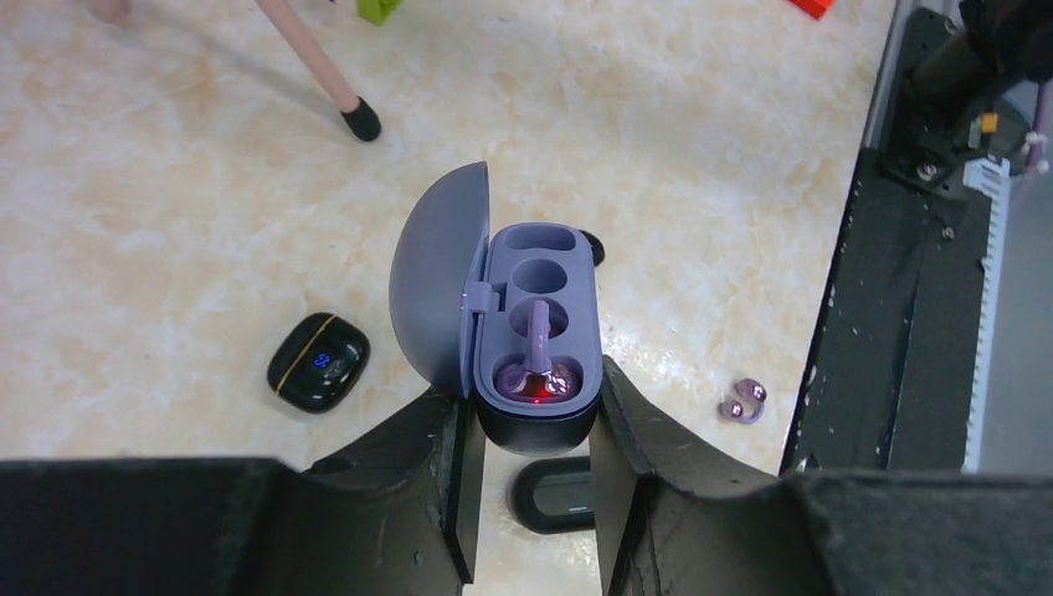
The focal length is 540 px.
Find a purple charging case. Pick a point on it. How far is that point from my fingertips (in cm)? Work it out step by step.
Where the fingertips would meet: at (535, 367), depth ≈ 14.9 cm
Purple charging case: at (470, 282), depth ≈ 10.8 cm
Forward = object depth - fingertip depth = 10.8 - 14.9 = -4.1 cm
Right of the fingertips ≈ -1.3 cm
Down from the fingertips ≈ -2.2 cm
Distance = sqrt(forward^2 + right^2 + down^2) = sqrt((-4.1)^2 + (-1.3)^2 + (-2.2)^2) = 4.8 cm
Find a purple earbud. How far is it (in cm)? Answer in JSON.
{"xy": [539, 381], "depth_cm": 10.5}
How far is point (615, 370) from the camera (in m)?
0.13
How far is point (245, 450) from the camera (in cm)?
29.0
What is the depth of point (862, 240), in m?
0.41
